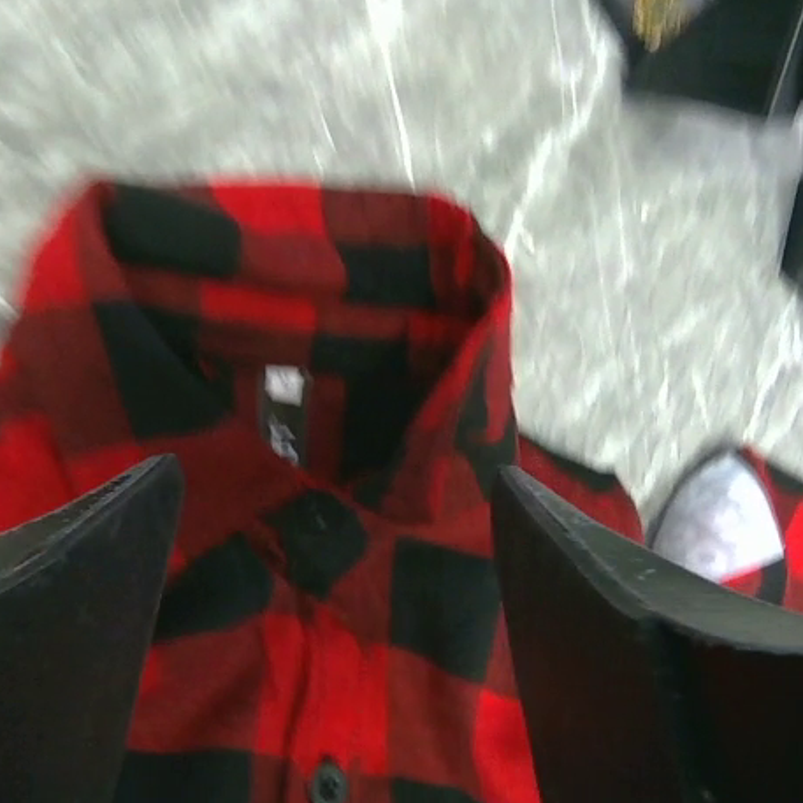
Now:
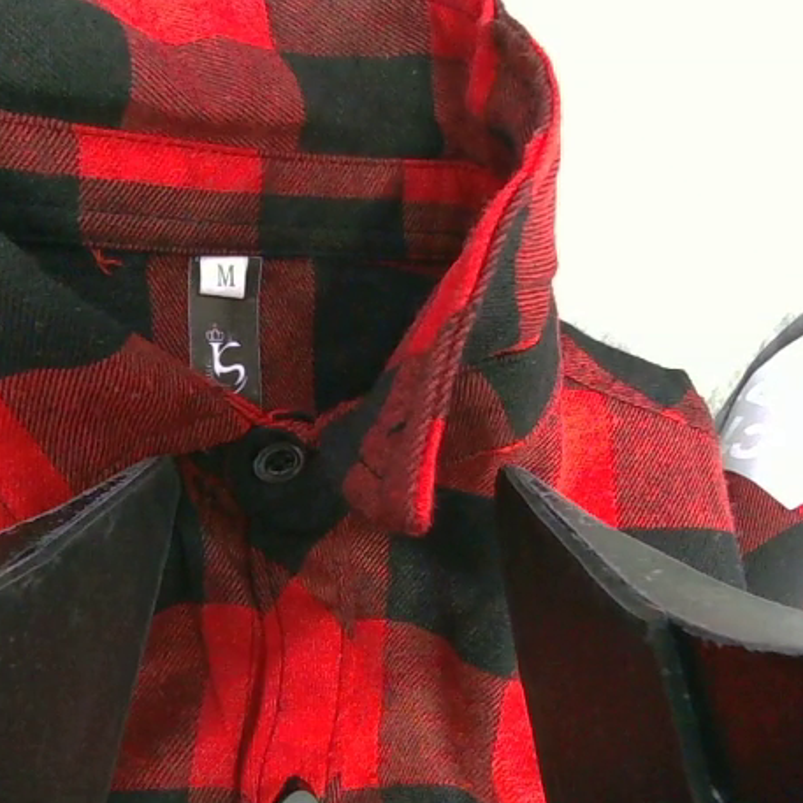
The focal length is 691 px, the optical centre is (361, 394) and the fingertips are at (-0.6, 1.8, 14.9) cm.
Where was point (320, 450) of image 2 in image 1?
[349, 507]
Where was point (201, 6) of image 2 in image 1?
[284, 214]
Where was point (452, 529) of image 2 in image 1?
[437, 576]
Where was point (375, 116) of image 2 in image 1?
[390, 284]
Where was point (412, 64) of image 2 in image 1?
[415, 252]
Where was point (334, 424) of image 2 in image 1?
[360, 487]
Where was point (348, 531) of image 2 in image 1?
[363, 574]
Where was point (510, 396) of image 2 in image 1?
[481, 472]
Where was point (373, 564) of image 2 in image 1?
[379, 601]
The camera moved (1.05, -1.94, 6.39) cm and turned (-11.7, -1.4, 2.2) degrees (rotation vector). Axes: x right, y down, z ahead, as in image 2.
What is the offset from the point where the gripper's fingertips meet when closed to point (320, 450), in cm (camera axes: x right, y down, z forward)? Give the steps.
Match in image 1: (349, 507)
Lens distortion: small
With the camera's turn undone = (349, 507) rotated by (11.7, 1.4, -2.2) degrees = (368, 365)
Parallax in y = 365 - 450 = -85 px
Pixels from centre = 365 - 394 = -29 px
Depth = (focal length · move down - pixels from centre · move ahead) / parallax = (691 · (-1.94) - (-29) · 6.39) / (-85) = (-1340.54 - (-185.31)) / (-85) = -1155.23 / (-85) = 13.6 cm
Right of the camera = (x - centre x) · depth / focal length = (320 - 361) · 13.6 / 691 = -0.8 cm
Down from the camera = (y - centre y) · depth / focal length = (450 - 394) · 13.6 / 691 = 1.1 cm
From the fingertips = (right, down, depth) - fingertips = (-0.8, 1.1, 13.6) - (-0.6, 1.8, 14.9) = (-0.2, -0.7, -1.3) cm
Between the fingers? maybe
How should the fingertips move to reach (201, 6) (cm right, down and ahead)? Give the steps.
Match in image 1: (284, 214)
Lens distortion: small
With the camera's turn undone = (284, 214) rotated by (11.7, 1.4, -2.2) degrees = (286, 56)
Parallax in x = 286 - 201 = 85 px
Pixels from centre = 286 - 361 = -75 px
Depth = (focal length · move right - pixels from centre · move ahead) / parallax = (691 · 1.05 - (-75) · 6.39) / 85 = (725.55 - (-479.25)) / 85 = 1204.8 / 85 = 14.2 cm
Right of the camera = (x - centre x) · depth / focal length = (201 - 361) · 14.2 / 691 = -3.3 cm
Down from the camera = (y - centre y) · depth / focal length = (6 - 394) · 14.2 / 691 = -8.0 cm
From the fingertips = (right, down, depth) - fingertips = (-3.3, -8.0, 14.2) - (-0.6, 1.8, 14.9) = (-2.7, -9.8, -0.7) cm
Between the fingers? no
